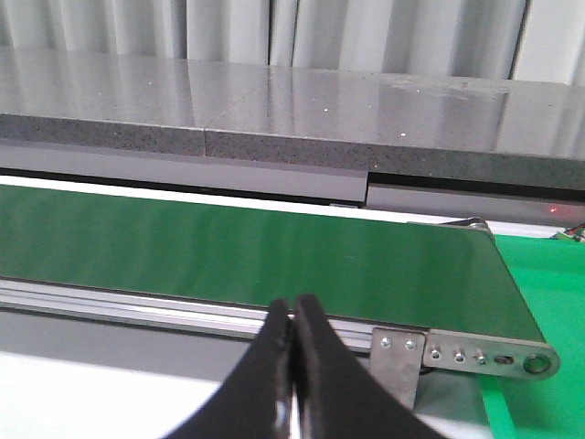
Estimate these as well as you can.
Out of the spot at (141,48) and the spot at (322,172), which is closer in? the spot at (322,172)
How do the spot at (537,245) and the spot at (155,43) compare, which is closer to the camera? the spot at (537,245)
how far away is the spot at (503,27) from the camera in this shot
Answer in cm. 108.2 cm
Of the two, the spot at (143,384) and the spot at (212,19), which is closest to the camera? the spot at (143,384)
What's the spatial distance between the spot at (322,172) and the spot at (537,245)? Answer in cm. 26.9 cm
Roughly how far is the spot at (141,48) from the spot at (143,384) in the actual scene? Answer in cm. 115.3 cm
